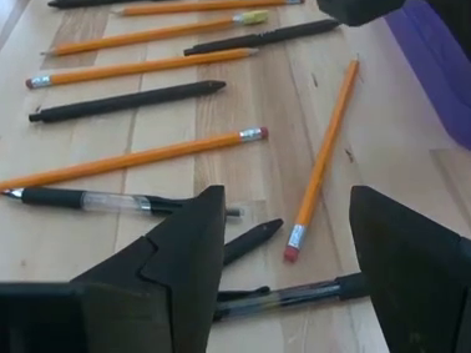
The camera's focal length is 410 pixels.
- the dark pen at 72,198 approach depth from the jaw tips: 11cm
- the dark pen at 72,198 side-to-side offset from the fingertips: left 12cm
